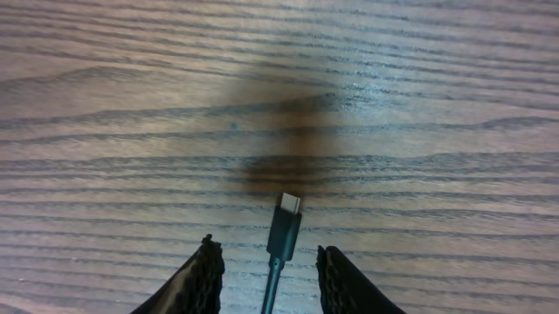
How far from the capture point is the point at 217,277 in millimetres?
81

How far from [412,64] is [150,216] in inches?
5.10

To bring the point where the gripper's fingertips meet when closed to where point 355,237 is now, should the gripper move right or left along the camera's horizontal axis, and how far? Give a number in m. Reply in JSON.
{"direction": "right", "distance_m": 0.034}

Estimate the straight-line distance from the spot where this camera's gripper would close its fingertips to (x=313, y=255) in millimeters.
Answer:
35

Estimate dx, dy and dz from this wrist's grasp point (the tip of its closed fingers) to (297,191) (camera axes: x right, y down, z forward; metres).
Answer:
(0.009, -0.020, 0.027)

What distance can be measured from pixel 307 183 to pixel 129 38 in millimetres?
98

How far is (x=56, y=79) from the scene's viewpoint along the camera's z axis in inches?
4.94

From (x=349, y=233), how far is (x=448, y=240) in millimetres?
41

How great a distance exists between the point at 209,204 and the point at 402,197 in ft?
0.271

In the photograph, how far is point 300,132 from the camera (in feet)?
0.387

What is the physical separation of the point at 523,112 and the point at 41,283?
230 millimetres

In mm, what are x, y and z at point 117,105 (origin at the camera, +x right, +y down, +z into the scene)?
(-70, -22, 124)

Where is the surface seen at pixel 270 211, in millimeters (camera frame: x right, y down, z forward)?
(-3, 24, 123)

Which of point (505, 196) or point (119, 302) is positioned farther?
point (119, 302)

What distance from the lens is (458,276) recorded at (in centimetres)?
11.9

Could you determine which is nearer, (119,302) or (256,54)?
(256,54)

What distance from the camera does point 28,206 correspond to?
0.443 feet

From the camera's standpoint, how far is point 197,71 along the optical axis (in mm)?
119

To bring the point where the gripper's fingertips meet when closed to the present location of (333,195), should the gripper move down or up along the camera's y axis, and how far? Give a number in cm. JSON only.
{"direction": "up", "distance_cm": 1.8}

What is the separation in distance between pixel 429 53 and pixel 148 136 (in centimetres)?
12.1

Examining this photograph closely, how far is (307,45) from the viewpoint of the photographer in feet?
0.372

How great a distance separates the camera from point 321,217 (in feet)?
0.399

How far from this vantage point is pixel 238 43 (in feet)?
0.380

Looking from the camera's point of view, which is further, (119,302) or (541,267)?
(119,302)

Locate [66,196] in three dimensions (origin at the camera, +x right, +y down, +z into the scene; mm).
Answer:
(-99, 19, 132)
